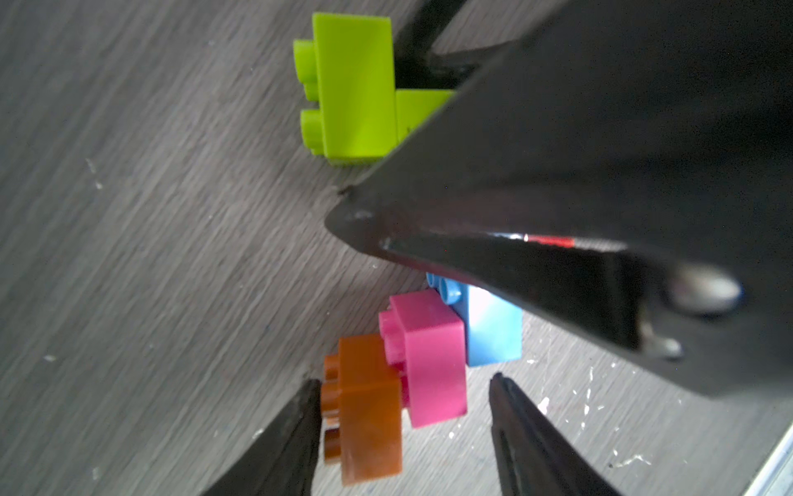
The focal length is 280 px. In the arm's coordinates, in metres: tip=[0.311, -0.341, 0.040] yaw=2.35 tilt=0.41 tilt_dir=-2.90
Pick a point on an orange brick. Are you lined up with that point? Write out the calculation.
Orange brick: pixel (369, 411)
Spot straight below the gripper: (401, 397)
Gap right in the picture ≈ -0.013 m
Gap up in the picture ≈ 0.006 m, ignoring height (the point only appears below the landing spot because of the viewpoint)
Picture right, in the arm's axes = (cos(yaw), sin(yaw)) = (cos(2.35), sin(2.35)) = (-0.703, 0.711)
Picture up, in the arm's axes = (-sin(yaw), cos(yaw)) = (-0.711, -0.703)
Move = gap right × picture right + gap up × picture up = -0.013 × (-0.703, 0.711) + 0.006 × (-0.711, -0.703) = (0.005, -0.013) m
New position = tip + move = (0.311, -0.341) + (0.005, -0.013) = (0.316, -0.354) m
Distance to move = √(0.005² + (-0.013)²) = 0.014 m
Lined up (within 0.02 m)? 0.014 < 0.02, so yes
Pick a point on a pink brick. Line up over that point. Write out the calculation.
Pink brick: pixel (429, 356)
Spot straight below the gripper: (401, 397)
Gap right in the picture ≈ 0.006 m
Gap up in the picture ≈ 0.020 m
Picture right, in the arm's axes = (cos(yaw), sin(yaw)) = (cos(2.35), sin(2.35)) = (-0.703, 0.711)
Picture up, in the arm's axes = (-sin(yaw), cos(yaw)) = (-0.711, -0.703)
Move = gap right × picture right + gap up × picture up = 0.006 × (-0.703, 0.711) + 0.020 × (-0.711, -0.703) = (-0.018, -0.010) m
New position = tip + move = (0.311, -0.341) + (-0.018, -0.010) = (0.293, -0.351) m
Distance to move = √((-0.018)² + (-0.010)²) = 0.021 m
Lined up already (within 0.02 m)? 0.021 ≥ 0.02, so no
